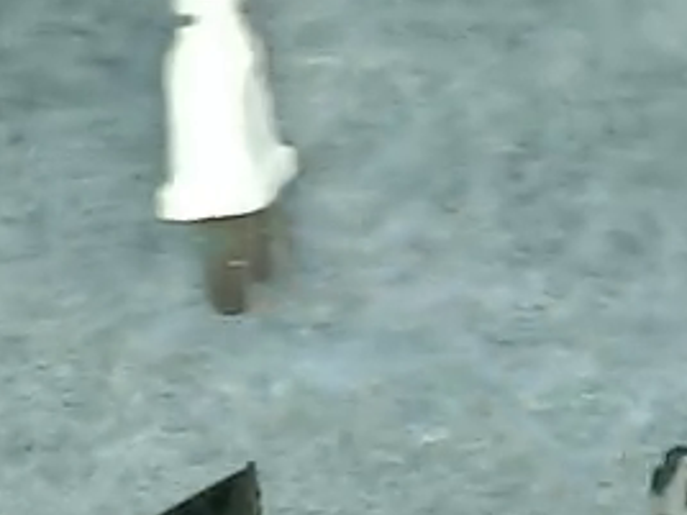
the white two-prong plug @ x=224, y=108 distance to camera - 0.148 meters
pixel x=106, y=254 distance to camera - 0.175 meters
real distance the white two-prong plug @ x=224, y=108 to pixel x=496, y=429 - 0.075 meters
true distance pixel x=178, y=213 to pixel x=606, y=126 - 0.062 meters
